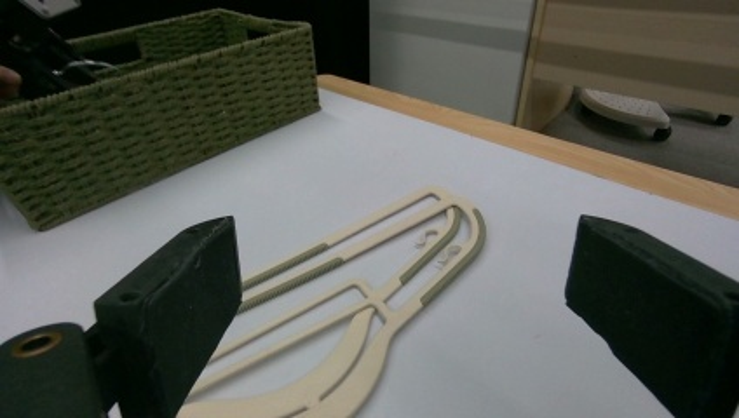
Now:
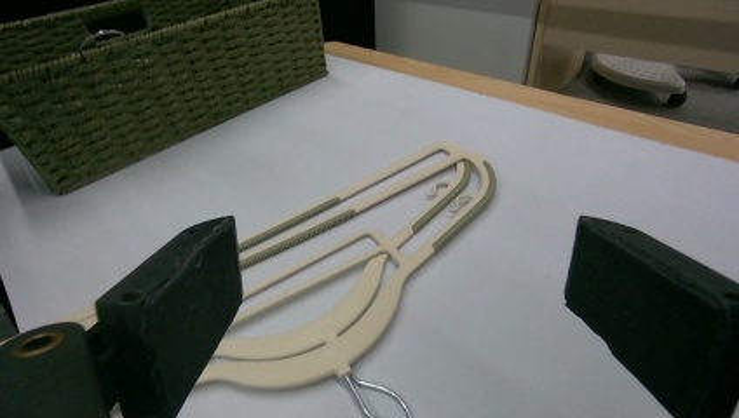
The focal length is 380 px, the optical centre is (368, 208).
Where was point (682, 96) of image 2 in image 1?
[667, 131]
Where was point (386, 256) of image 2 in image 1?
[372, 310]
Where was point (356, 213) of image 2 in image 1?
[343, 261]
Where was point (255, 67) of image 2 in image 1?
[247, 103]
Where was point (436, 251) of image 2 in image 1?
[424, 306]
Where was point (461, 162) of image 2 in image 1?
[451, 209]
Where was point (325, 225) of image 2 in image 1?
[311, 273]
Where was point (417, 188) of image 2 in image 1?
[406, 235]
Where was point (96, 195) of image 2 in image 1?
[77, 233]
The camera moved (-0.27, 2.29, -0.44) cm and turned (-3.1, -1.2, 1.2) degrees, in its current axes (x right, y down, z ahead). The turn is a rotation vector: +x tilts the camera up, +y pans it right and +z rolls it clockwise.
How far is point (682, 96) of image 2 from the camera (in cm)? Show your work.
Match in image 1: (667, 131)
Lens distortion: small
With the camera's turn undone = (667, 131) rotated by (3.1, 1.2, -1.2) degrees = (682, 101)
Disparity in y = 101 - 96 = 5 px, too small to triangulate
Estimated depth ≈ 153.1 cm
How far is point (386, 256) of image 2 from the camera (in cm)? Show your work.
Match in image 1: (372, 310)
Lens distortion: small
With the camera's turn undone = (372, 310) rotated by (3.1, 1.2, -1.2) degrees = (382, 288)
Disparity in y = 288 - 256 = 32 px
Pixels from centre = 288 - 208 = 80 px
Depth = (focal length · move down - pixels from centre · move ahead) / disparity = (380 · 2.29 - 80 · (-0.44)) / 32 = (870.2 - (-35.2)) / 32 = 905.4 / 32 = 28.3 cm
